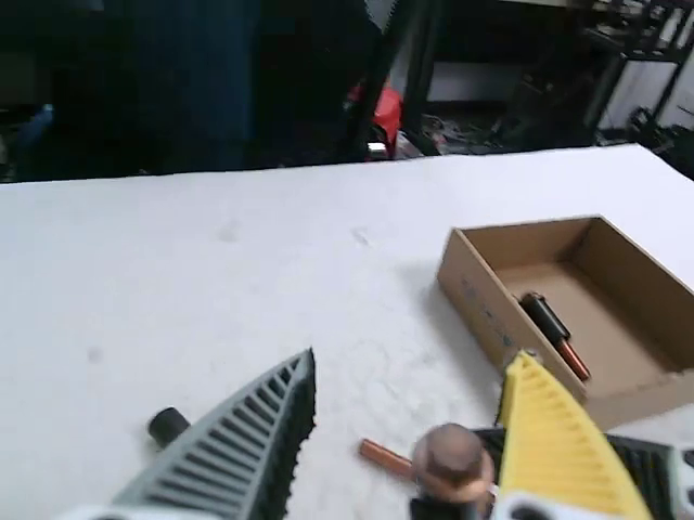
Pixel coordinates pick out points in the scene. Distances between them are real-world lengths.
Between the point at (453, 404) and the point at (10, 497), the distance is 24.1 cm.
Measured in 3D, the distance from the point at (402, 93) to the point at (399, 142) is 26.7 cm.
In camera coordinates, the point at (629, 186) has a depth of 57.9 cm.
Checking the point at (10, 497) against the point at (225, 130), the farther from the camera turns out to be the point at (225, 130).
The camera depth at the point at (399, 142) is 218.0 cm.
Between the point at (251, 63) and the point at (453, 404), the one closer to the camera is the point at (453, 404).
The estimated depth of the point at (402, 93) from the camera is 227.4 cm.
